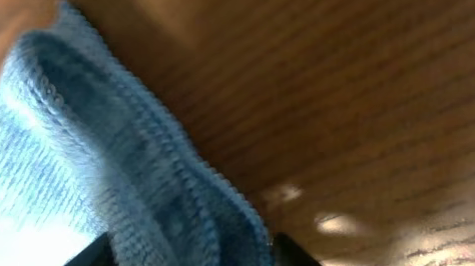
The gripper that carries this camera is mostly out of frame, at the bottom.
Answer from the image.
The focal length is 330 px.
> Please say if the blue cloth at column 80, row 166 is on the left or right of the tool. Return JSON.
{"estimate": "left"}
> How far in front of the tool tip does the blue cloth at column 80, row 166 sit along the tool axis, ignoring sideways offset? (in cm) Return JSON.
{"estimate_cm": 1.0}
